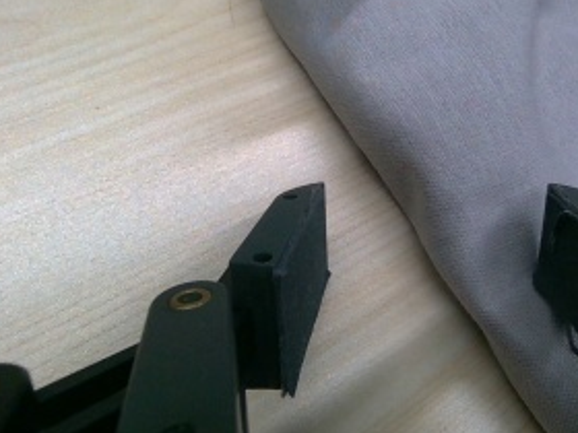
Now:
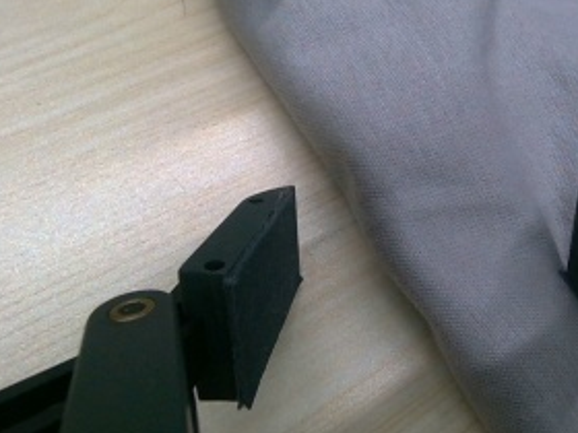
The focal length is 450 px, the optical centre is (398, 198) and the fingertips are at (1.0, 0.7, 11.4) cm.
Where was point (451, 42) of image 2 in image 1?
[507, 65]
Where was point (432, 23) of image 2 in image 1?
[489, 47]
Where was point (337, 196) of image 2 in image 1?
[389, 208]
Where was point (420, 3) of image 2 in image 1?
[474, 27]
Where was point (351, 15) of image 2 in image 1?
[413, 36]
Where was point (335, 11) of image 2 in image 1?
[397, 31]
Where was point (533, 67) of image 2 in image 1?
[574, 89]
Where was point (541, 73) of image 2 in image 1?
out of view
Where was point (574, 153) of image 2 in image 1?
out of view
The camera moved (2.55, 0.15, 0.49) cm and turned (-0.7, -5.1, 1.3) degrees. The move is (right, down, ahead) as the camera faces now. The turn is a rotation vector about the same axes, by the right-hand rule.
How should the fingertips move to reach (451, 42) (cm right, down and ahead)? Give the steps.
In image 1: (507, 65)
Lens distortion: small
With the camera's turn undone = (507, 65) rotated by (0.7, 5.1, -1.3) degrees = (548, 52)
Disparity in x = 548 - 451 = 97 px
Pixels from centre = 548 - 398 = 150 px
Depth = (focal length × move right - pixels from centre × move ahead) / disparity = (450 × 2.55 - 150 × 0.49) / 97 = (1147.5 - 73.5) / 97 = 1074 / 97 = 11.1 cm
Right of the camera = (x - centre x) × depth / focal length = (451 - 398) × 11.1 / 450 = 1.3 cm
Down from the camera = (y - centre y) × depth / focal length = (42 - 198) × 11.1 / 450 = -3.8 cm
From the fingertips = (right, down, depth) - fingertips = (1.3, -3.8, 11.1) - (1.0, 0.7, 11.4) = (0.3, -4.5, -0.3) cm
Is that point where the fingertips would close? no
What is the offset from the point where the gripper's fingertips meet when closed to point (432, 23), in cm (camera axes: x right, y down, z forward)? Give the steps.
In image 1: (489, 47)
Lens distortion: small
With the camera's turn undone = (489, 47) rotated by (0.7, 5.1, -1.3) degrees = (528, 35)
Disparity in x = 528 - 432 = 96 px
Pixels from centre = 528 - 398 = 130 px
Depth = (focal length × move right - pixels from centre × move ahead) / disparity = (450 × 2.55 - 130 × 0.49) / 96 = (1147.5 - 63.7) / 96 = 1083.8 / 96 = 11.3 cm
Right of the camera = (x - centre x) × depth / focal length = (432 - 398) × 11.3 / 450 = 0.9 cm
Down from the camera = (y - centre y) × depth / focal length = (23 - 198) × 11.3 / 450 = -4.4 cm
From the fingertips = (right, down, depth) - fingertips = (0.9, -4.4, 11.3) - (1.0, 0.7, 11.4) = (-0.1, -5.1, -0.1) cm
Is that point where the fingertips would close? no
